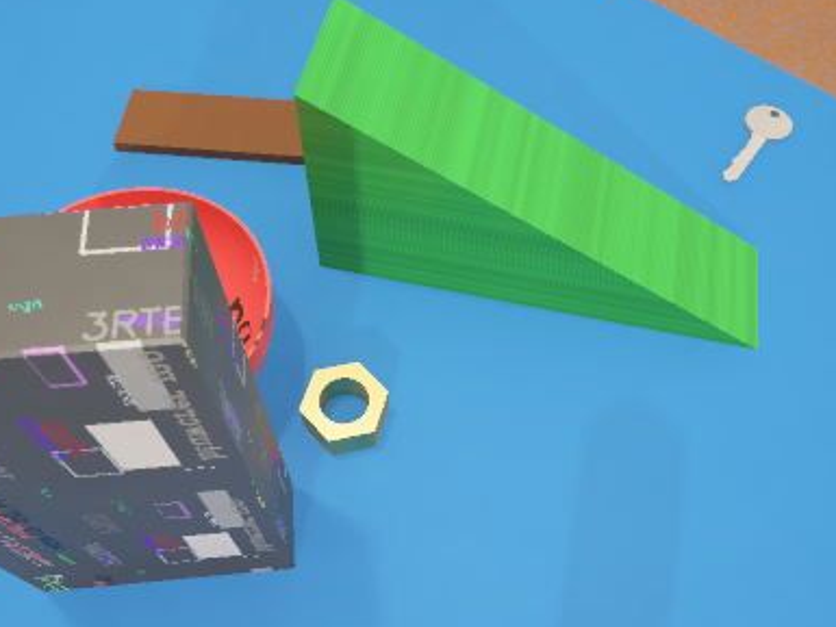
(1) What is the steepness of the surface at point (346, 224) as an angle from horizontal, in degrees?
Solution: 90
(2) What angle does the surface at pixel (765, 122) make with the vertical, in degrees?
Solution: 88
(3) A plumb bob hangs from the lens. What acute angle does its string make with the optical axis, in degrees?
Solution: 31
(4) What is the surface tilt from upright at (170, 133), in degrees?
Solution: 90
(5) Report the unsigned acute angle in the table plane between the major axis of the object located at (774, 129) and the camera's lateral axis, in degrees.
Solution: 62
